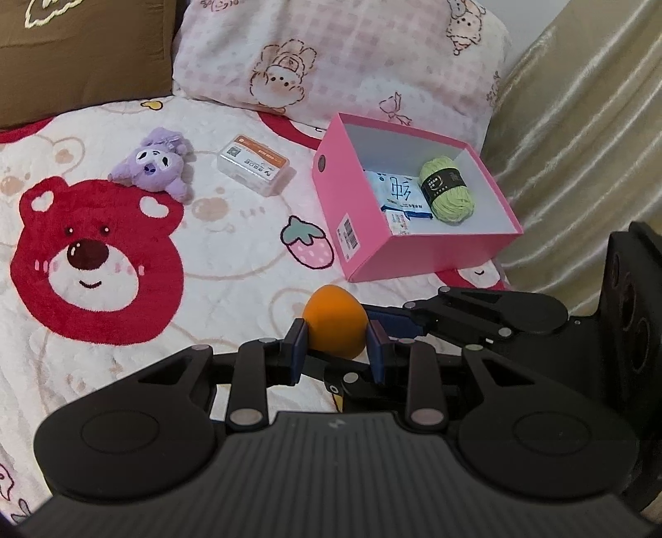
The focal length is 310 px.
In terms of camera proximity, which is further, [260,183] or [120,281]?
[260,183]

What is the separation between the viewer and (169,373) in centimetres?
7.9

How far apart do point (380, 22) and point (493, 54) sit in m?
0.250

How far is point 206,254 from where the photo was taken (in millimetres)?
332

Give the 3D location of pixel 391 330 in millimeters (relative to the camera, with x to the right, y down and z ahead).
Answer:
(34, 45, 178)

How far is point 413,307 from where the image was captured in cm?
17.6

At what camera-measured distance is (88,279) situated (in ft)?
0.820

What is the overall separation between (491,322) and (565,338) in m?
0.045

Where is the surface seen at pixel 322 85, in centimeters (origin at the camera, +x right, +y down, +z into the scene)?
(-2.1, -28.5, 46.7)

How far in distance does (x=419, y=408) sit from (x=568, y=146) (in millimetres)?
924

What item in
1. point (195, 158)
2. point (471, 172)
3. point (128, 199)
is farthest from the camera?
point (471, 172)

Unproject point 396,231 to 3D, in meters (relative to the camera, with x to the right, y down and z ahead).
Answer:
(0.090, -0.033, 0.437)

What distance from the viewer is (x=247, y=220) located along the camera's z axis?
377mm

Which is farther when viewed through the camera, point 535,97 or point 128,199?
point 535,97

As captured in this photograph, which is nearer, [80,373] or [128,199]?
[80,373]

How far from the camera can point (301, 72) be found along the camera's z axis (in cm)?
44.3

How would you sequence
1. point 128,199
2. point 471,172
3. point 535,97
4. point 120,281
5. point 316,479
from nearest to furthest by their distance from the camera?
point 316,479, point 120,281, point 128,199, point 471,172, point 535,97

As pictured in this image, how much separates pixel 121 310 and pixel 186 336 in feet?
0.248

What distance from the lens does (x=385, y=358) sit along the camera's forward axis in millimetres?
107

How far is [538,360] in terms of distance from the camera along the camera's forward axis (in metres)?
0.118

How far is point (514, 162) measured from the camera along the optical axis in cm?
79.2

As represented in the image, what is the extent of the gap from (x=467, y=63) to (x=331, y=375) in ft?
1.986

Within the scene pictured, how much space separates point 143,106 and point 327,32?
319 mm
